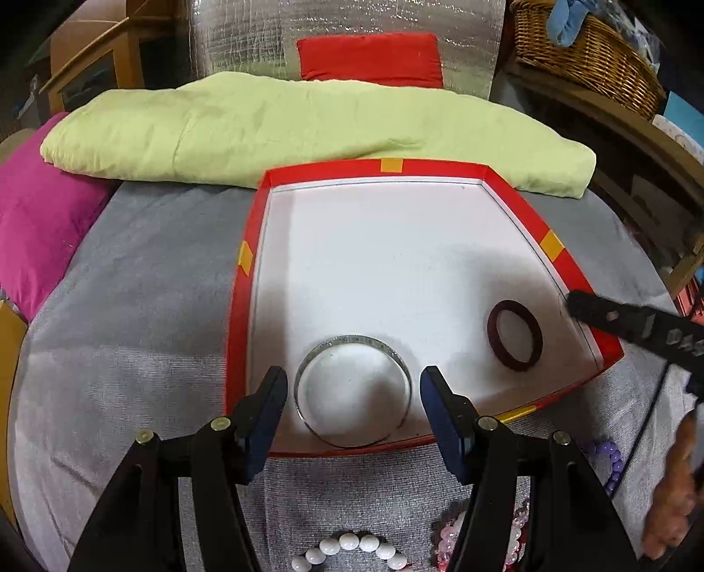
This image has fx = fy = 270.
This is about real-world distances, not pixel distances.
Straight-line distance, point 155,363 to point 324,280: 5.4 inches.
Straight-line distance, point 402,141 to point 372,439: 11.9 inches.
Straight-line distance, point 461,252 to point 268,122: 9.6 inches.
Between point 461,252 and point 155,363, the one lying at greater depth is point 461,252.
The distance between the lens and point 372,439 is 4.9 inches.
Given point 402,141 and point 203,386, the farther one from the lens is point 402,141.
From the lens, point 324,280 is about 7.4 inches away.
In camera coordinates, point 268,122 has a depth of 9.5 inches.
